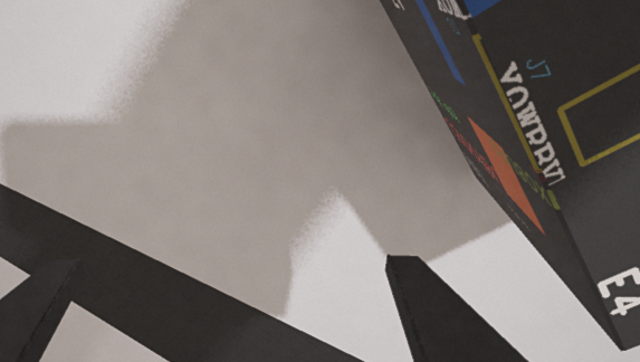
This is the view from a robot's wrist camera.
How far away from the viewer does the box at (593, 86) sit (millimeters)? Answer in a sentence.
The range from the camera to the box at (593, 86) is 76 millimeters.
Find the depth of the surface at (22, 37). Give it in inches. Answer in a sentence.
The surface at (22, 37) lies at roughly 5.7 inches from the camera.
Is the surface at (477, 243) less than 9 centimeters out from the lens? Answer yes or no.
no
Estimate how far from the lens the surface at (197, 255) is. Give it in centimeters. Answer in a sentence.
In camera coordinates, the surface at (197, 255) has a depth of 19.6 centimeters.
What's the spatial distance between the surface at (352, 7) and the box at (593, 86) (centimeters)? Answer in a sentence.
The 3D distance between the surface at (352, 7) and the box at (593, 86) comes to 9.3 centimeters.
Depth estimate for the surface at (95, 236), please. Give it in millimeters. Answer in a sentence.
From the lens, the surface at (95, 236) is about 188 millimeters away.
